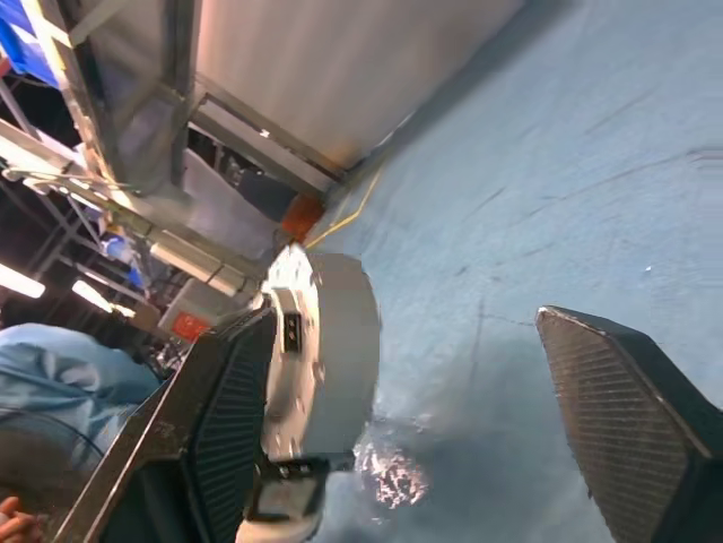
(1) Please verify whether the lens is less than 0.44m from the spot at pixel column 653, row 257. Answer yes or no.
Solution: yes
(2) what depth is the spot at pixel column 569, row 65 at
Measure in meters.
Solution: about 0.341m
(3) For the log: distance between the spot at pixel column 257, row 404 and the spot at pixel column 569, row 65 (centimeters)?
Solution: about 36.7cm
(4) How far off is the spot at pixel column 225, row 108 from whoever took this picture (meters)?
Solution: about 1.130m
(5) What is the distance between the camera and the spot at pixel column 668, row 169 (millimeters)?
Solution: about 199mm
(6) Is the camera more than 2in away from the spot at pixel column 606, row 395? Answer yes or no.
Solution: yes
